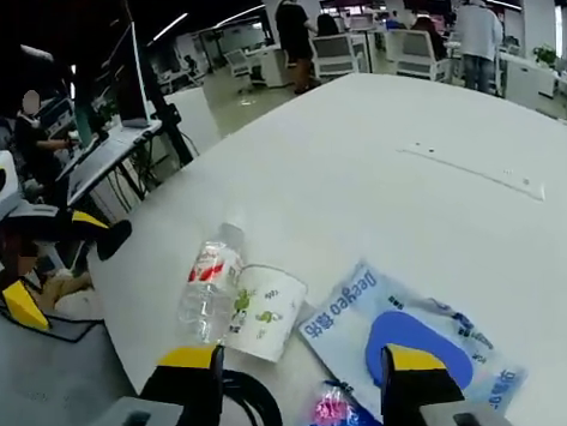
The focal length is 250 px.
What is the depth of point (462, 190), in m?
0.330
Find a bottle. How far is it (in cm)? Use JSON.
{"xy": [206, 307], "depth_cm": 23.5}
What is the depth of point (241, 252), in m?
0.342
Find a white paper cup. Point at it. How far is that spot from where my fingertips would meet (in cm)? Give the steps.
Where the fingertips would meet: at (319, 340), depth: about 12.8 cm
White paper cup: at (270, 295), depth: about 21.6 cm
Forward = object depth - fingertip depth = 21.6 - 12.8 = 8.8 cm
Right of the fingertips: about -3.6 cm
Down from the fingertips: about -0.4 cm
Straight-line distance = sqrt(forward^2 + right^2 + down^2) = sqrt(8.8^2 + (-3.6)^2 + (-0.4)^2) = 9.5 cm
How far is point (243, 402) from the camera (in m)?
0.201
